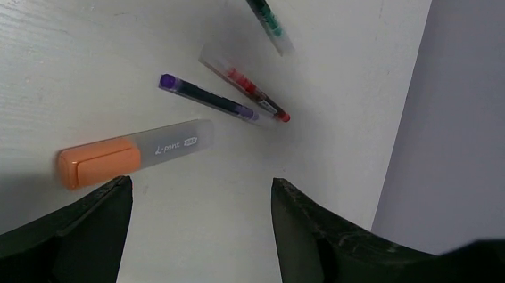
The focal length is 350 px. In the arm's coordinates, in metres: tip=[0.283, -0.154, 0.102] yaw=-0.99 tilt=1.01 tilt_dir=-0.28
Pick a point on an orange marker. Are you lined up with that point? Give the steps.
Orange marker: at (86, 165)
Where the gripper would land, going straight down: (96, 148)
Error right in the picture ~ -0.009 m
Error up in the picture ~ -0.006 m
Picture right, in the arm's axes = (cos(yaw), sin(yaw)) = (cos(-0.99), sin(-0.99)) = (0.549, -0.836)
Picture up, in the arm's axes = (-sin(yaw), cos(yaw)) = (0.836, 0.549)
Move = error right * picture right + error up * picture up = -0.009 * (0.549, -0.836) + (-0.006) * (0.836, 0.549) = (-0.010, 0.004) m
Target = tip + move = (0.283, -0.154) + (-0.010, 0.004) = (0.273, -0.150) m
Length of the move = sqrt((-0.010)**2 + 0.004**2) = 0.011 m
Lined up (within 0.02 m)? 0.011 < 0.02, so yes
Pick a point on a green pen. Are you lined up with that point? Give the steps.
Green pen: at (274, 35)
Where the gripper would land, going straight down: (96, 148)
Error right in the picture ~ 0.186 m
Error up in the picture ~ 0.062 m
Picture right, in the arm's axes = (cos(yaw), sin(yaw)) = (cos(-0.99), sin(-0.99)) = (0.549, -0.836)
Picture up, in the arm's axes = (-sin(yaw), cos(yaw)) = (0.836, 0.549)
Move = error right * picture right + error up * picture up = 0.186 * (0.549, -0.836) + 0.062 * (0.836, 0.549) = (0.154, -0.121) m
Target = tip + move = (0.283, -0.154) + (0.154, -0.121) = (0.437, -0.275) m
Length of the move = sqrt(0.154**2 + (-0.121)**2) = 0.196 m
Lined up (within 0.02 m)? 0.196 >= 0.02, so no
